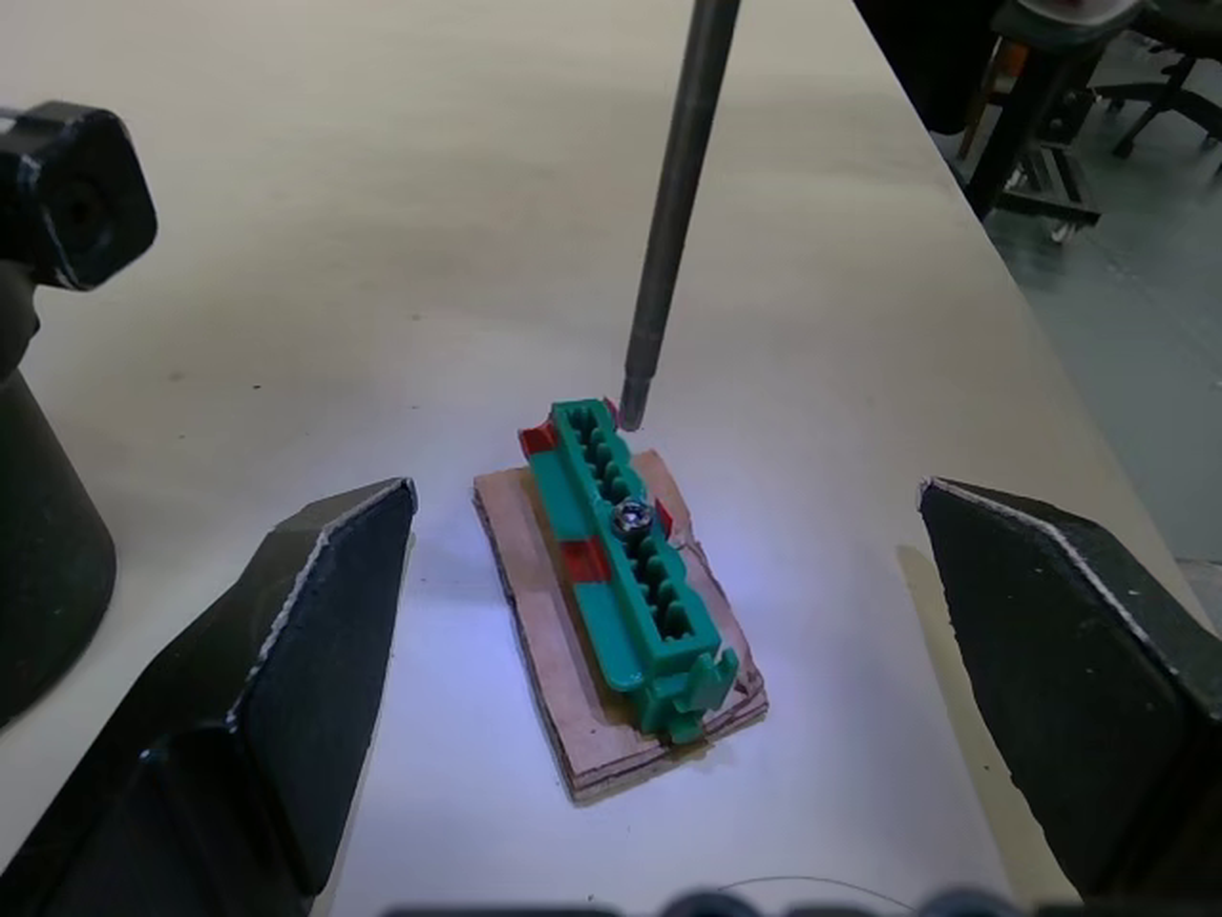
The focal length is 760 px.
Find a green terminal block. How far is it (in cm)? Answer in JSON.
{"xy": [655, 639], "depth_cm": 8.7}
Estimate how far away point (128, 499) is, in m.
0.11
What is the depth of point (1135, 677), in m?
0.06
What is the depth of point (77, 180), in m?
0.06
